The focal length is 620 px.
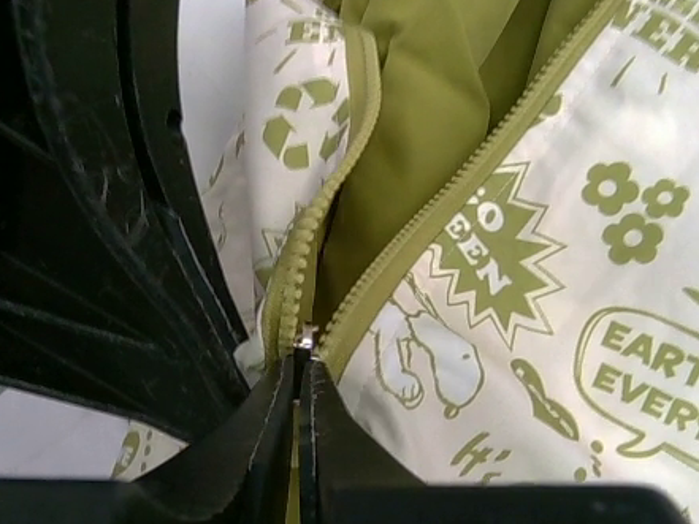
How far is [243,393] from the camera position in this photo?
148 millimetres

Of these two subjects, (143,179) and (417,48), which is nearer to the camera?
(143,179)

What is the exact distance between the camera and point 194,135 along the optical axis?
317 millimetres

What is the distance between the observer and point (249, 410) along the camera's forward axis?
4.23 inches

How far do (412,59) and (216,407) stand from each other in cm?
14.3

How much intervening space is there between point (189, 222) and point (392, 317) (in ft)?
0.22

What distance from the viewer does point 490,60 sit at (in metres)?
0.26

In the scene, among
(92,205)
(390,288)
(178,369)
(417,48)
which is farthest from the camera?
(417,48)

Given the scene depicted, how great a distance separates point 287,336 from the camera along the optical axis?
5.97 inches

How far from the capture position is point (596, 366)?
0.19 meters

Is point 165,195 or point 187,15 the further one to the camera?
point 187,15

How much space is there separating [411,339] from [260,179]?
6.3 cm

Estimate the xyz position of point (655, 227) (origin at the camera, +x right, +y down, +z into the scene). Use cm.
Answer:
(9.6, -1.1, 19.8)

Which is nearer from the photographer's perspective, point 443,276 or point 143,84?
point 143,84

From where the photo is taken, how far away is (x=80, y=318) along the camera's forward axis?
0.14 meters

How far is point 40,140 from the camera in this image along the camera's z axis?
12.0cm

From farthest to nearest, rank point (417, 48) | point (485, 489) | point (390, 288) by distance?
point (417, 48)
point (390, 288)
point (485, 489)

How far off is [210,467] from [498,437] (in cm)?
11.2

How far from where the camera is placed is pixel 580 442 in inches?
7.07

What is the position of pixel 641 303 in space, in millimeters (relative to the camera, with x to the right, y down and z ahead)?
(90, 13, 193)

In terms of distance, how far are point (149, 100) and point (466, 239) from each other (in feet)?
0.34

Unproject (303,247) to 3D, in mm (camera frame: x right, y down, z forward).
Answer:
(-12, -3, 160)

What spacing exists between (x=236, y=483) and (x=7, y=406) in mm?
279
